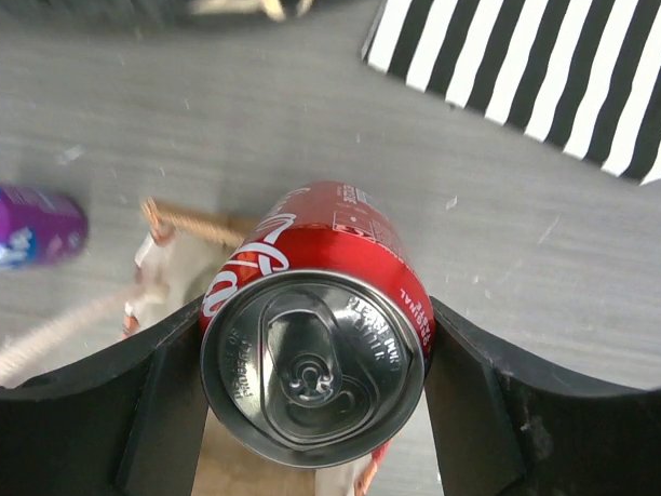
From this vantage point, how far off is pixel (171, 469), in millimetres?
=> In camera coordinates, pixel (171, 469) has a depth of 99 millimetres.
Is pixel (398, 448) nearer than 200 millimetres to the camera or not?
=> no
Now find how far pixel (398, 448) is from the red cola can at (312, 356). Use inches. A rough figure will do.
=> distance from the red cola can at (312, 356) to pixel (398, 448) is roughly 13 inches
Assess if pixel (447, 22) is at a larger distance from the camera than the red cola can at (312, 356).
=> yes
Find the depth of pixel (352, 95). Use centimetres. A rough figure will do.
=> From the lens, pixel (352, 95) is about 38 centimetres away.
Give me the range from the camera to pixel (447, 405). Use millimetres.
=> Pixel (447, 405) is at a depth of 109 millimetres.
